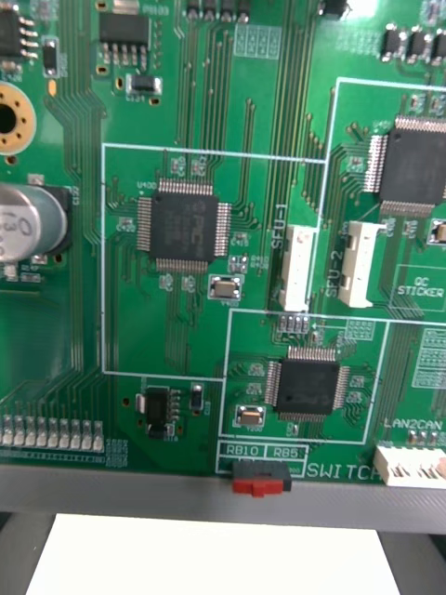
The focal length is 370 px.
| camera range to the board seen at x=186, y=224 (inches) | 2.2 |
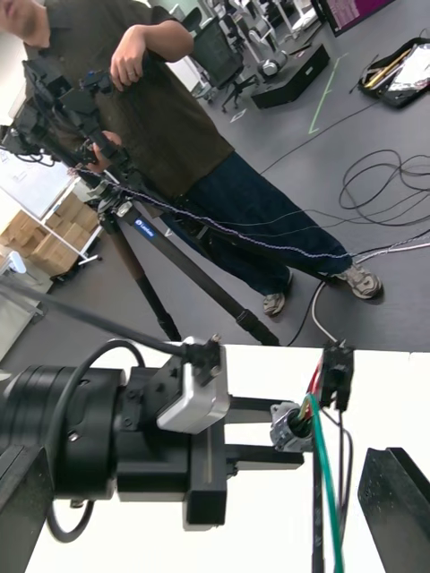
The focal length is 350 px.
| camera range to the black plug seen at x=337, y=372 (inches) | 5.1 |
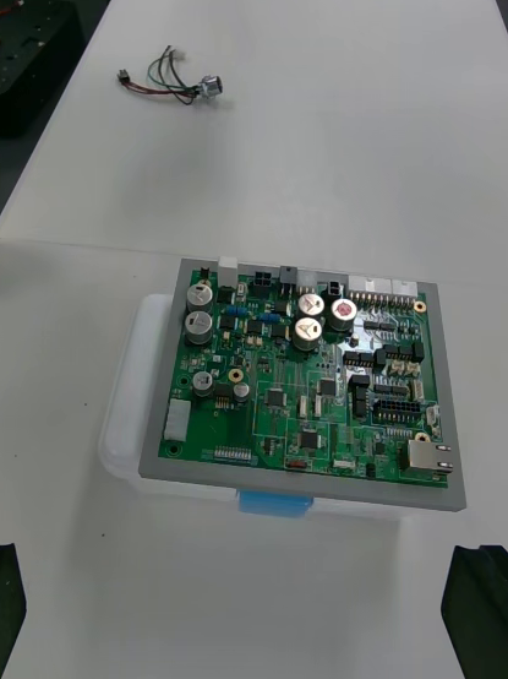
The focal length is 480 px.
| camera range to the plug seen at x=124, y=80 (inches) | 28.2 |
